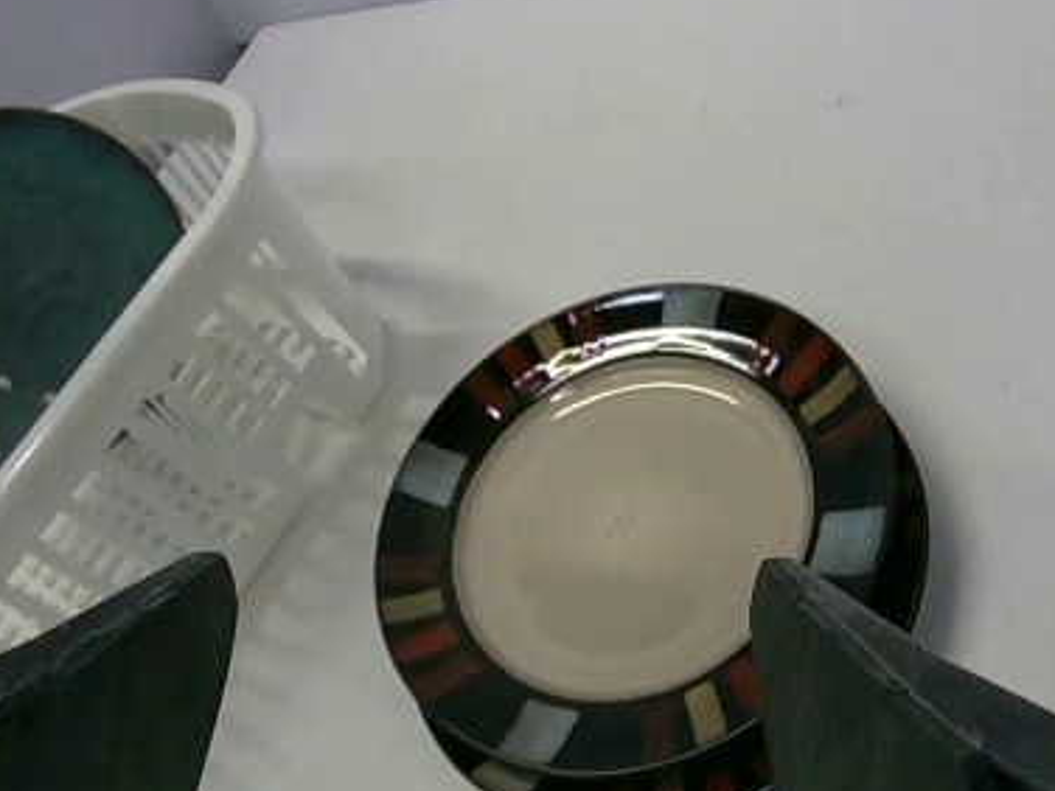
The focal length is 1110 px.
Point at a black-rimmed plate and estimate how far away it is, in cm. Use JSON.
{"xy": [669, 436], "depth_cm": 47.8}
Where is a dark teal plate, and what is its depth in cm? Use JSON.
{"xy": [9, 225], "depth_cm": 58.7}
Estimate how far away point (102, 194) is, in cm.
61.1
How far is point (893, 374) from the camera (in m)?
0.47
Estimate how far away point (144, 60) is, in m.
0.95
